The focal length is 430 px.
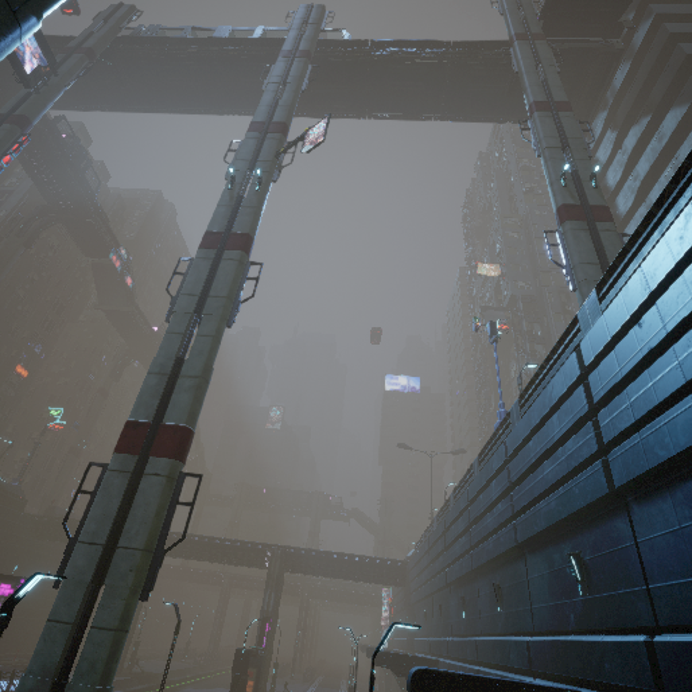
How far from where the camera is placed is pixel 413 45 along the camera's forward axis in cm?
3195

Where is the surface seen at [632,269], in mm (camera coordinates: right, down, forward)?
(6184, -1658, 9562)

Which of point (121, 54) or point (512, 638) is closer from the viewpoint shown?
point (512, 638)

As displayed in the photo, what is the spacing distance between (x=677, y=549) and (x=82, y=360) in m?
76.4

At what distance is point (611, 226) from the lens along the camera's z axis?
1855cm

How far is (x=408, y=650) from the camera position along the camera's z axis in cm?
3810

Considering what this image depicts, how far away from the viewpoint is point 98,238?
166 feet

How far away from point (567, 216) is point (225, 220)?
15.0 m

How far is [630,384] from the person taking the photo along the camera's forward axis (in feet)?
28.2

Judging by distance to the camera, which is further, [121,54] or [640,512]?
[121,54]

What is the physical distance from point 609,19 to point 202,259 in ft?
105

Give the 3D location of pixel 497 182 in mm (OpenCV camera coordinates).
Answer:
(24296, -26446, 70240)

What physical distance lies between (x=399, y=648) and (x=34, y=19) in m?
52.6

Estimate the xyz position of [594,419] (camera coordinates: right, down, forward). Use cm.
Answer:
(554, 163, 987)

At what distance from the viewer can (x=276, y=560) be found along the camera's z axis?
4517 centimetres

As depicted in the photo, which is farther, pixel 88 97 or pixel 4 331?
pixel 4 331

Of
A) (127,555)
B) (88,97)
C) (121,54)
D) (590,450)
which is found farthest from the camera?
(88,97)

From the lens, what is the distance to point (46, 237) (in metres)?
55.9

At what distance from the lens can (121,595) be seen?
432 inches

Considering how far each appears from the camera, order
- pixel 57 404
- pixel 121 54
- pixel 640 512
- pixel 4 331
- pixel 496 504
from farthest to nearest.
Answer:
pixel 57 404
pixel 4 331
pixel 121 54
pixel 496 504
pixel 640 512

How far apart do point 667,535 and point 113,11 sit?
149 feet

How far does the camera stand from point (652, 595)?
7816mm

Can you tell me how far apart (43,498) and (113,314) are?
82.5 feet
